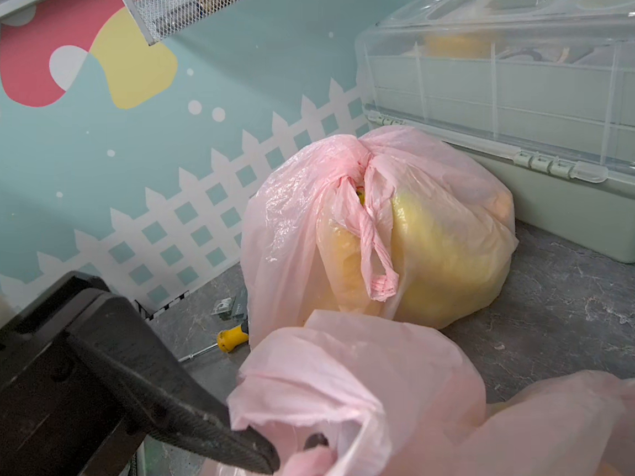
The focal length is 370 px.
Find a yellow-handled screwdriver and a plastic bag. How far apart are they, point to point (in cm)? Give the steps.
Yellow-handled screwdriver: pixel (232, 338), depth ≈ 48.6 cm
Plastic bag: pixel (379, 223), depth ≈ 29.1 cm
Difference across the image ≈ 20.8 cm
Depth difference = 48.6 - 29.1 = 19.5 cm
Straight-line distance = √(difference across the image² + depth difference²) = √(20.8² + 19.5²) = 28.5 cm
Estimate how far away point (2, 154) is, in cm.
49.2
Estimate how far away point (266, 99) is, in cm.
62.1
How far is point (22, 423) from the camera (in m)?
0.11
